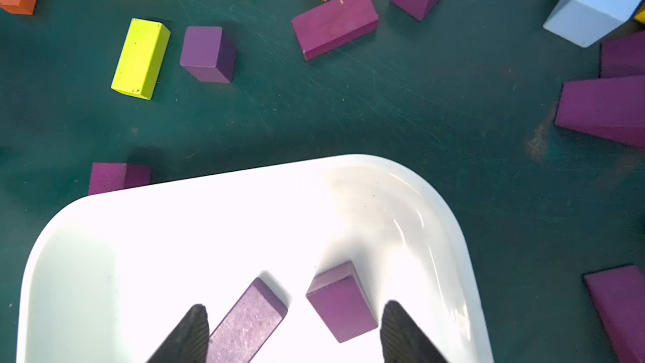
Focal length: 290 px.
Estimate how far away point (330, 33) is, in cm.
21.7
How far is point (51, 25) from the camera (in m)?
0.286
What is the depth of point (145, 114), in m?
0.251
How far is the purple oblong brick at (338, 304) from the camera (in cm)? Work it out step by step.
Actual size ≈ 3.0 cm
Endpoints: (318, 314), (364, 293)
Apparent size = √((364 − 318)² + (314 − 293)²) = 51 px
Distance from the camera = focal length × actual size / apparent size = 290 × 3.0 / 51 = 17.1 cm
